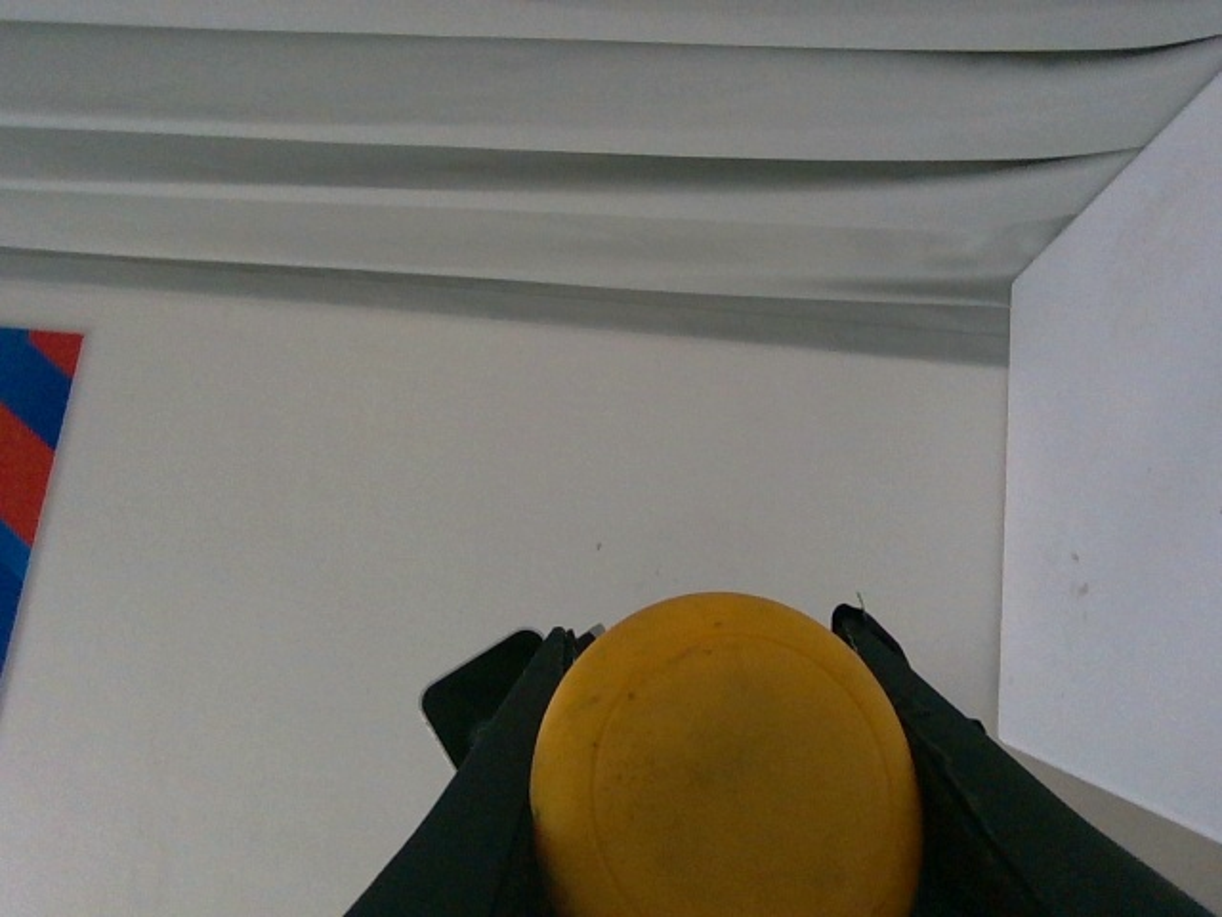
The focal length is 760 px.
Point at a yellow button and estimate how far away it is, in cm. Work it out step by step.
Pixel: (722, 772)
Edge pixels: (535, 754), (907, 754)
Span in pixels = 907 - 535 = 372 px
True span ~ 3.5 cm
Depth = focal length * true span / span in pixels = 760 * 3.5 / 372 = 7.2 cm
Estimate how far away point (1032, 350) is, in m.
0.737
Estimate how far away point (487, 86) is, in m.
0.517
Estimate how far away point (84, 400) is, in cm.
96.2
